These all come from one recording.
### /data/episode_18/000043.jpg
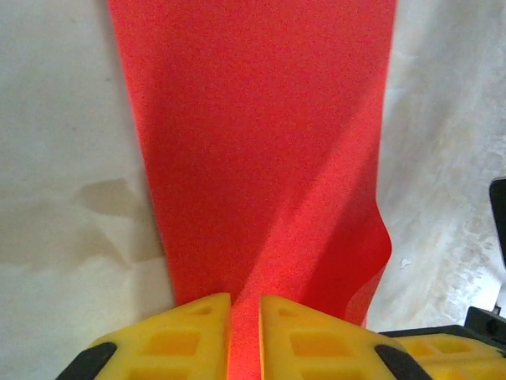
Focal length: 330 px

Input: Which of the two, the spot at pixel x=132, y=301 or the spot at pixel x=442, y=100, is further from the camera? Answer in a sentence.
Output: Comparing the spot at pixel x=442, y=100 and the spot at pixel x=132, y=301, the more distant object is the spot at pixel x=442, y=100.
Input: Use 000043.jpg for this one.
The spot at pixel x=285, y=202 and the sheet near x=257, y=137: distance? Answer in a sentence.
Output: The direct distance between the spot at pixel x=285, y=202 and the sheet near x=257, y=137 works out to 24 millimetres.
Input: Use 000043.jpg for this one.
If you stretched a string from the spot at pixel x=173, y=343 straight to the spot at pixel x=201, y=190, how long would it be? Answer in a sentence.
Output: The distance separating the spot at pixel x=173, y=343 and the spot at pixel x=201, y=190 is roughly 35 millimetres.
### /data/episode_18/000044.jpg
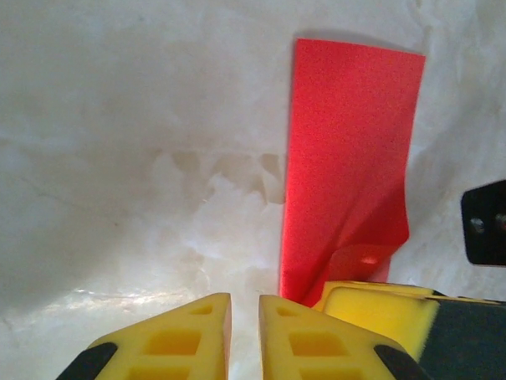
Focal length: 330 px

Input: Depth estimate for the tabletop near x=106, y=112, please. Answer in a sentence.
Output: The distance between the camera and the tabletop near x=106, y=112 comes out to 90 millimetres.
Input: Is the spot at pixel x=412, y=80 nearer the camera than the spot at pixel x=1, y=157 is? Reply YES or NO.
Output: NO
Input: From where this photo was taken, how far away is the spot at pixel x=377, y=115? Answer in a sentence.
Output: The estimated depth of the spot at pixel x=377, y=115 from the camera is 167 millimetres.
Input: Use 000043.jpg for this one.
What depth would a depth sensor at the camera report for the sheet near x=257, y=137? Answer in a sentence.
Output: From where the picture was taken, the sheet near x=257, y=137 is about 85 millimetres away.
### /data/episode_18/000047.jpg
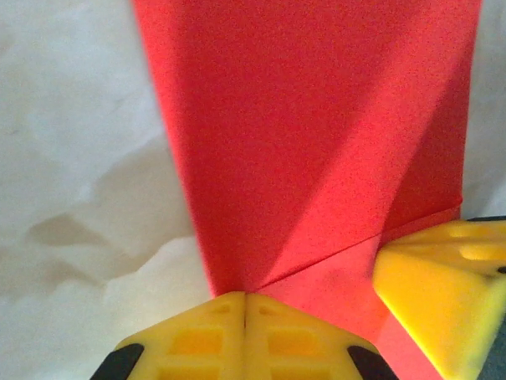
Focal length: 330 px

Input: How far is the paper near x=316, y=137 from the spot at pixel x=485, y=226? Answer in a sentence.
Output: Going straight from the paper near x=316, y=137 to the spot at pixel x=485, y=226 covers 69 millimetres.
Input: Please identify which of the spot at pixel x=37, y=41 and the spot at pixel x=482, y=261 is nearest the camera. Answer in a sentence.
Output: In the comparison between the spot at pixel x=37, y=41 and the spot at pixel x=482, y=261, the closer to the camera is the spot at pixel x=37, y=41.
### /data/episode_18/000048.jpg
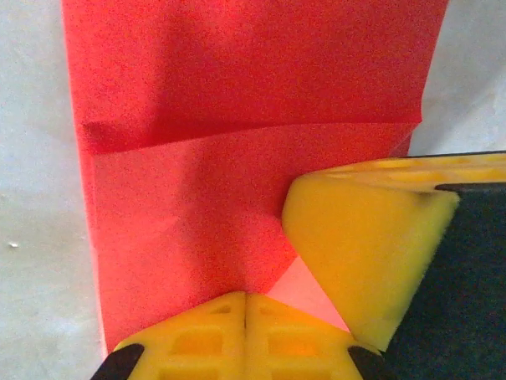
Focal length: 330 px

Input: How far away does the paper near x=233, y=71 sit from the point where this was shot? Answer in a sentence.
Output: Judging by eye, the paper near x=233, y=71 is 68 millimetres from the camera.
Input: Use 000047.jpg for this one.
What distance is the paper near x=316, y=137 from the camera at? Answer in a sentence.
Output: From where the picture was taken, the paper near x=316, y=137 is about 89 millimetres away.
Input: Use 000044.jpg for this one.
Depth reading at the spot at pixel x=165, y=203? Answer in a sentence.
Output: Relative to the camera, the spot at pixel x=165, y=203 sits at a depth of 108 millimetres.
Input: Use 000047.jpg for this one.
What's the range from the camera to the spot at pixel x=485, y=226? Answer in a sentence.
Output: Measured from the camera, the spot at pixel x=485, y=226 is 110 millimetres away.
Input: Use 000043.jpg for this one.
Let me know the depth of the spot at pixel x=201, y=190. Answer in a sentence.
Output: The image puts the spot at pixel x=201, y=190 at a depth of 78 millimetres.
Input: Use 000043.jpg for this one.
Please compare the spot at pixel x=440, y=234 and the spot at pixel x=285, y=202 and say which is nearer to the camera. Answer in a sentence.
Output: Out of the spot at pixel x=440, y=234 and the spot at pixel x=285, y=202, closest to the camera is the spot at pixel x=285, y=202.
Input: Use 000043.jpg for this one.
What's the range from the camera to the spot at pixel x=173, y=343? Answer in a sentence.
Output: In camera coordinates, the spot at pixel x=173, y=343 has a depth of 71 millimetres.
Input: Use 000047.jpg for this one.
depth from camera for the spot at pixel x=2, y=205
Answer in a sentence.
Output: The spot at pixel x=2, y=205 is at a depth of 65 millimetres.
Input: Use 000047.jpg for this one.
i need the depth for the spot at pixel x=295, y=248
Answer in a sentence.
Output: The camera depth at the spot at pixel x=295, y=248 is 97 millimetres.
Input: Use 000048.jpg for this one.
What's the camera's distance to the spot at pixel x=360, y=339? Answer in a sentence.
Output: The camera is separated from the spot at pixel x=360, y=339 by 65 millimetres.
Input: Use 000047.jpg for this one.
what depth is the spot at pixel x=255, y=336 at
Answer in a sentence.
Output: The z-distance from the camera to the spot at pixel x=255, y=336 is 67 millimetres.
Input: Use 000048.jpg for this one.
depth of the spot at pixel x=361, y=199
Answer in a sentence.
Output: The image puts the spot at pixel x=361, y=199 at a depth of 67 millimetres.
